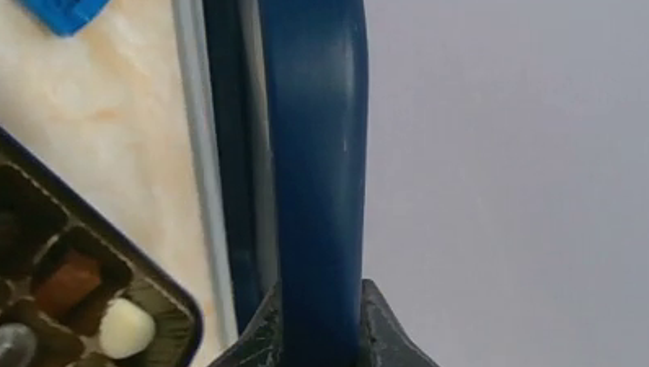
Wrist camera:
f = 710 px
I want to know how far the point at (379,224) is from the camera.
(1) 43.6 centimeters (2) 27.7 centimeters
1
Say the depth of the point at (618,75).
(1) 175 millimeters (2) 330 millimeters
2
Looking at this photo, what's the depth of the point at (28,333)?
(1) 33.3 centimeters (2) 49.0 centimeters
1
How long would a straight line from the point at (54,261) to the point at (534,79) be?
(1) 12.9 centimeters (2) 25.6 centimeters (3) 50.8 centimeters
2
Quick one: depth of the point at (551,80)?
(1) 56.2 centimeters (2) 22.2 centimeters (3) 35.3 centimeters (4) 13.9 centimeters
3
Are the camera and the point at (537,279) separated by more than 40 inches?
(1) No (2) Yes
1
